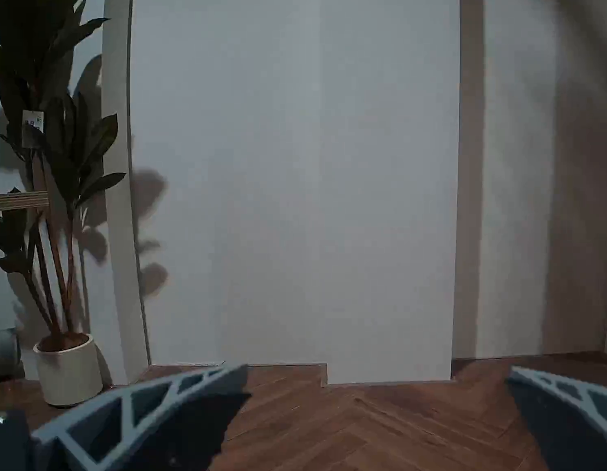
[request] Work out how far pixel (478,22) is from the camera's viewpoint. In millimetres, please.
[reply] Roughly 1488 mm.
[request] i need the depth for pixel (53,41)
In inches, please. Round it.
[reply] Estimated at 53 in.
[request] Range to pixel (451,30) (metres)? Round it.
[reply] Its depth is about 1.32 m.
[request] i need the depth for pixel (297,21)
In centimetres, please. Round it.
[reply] About 156 cm.
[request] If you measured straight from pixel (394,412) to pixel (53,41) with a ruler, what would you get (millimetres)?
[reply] Approximately 1722 mm.
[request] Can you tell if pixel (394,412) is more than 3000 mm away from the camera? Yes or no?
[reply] No
